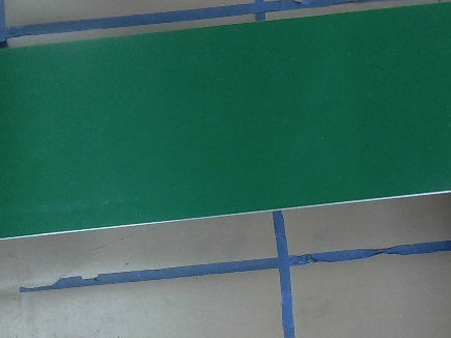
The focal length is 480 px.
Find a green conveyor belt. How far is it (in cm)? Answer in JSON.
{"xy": [423, 99], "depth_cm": 38.1}
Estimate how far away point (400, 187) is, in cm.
37.9
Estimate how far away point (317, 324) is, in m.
0.457
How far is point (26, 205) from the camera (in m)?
0.383
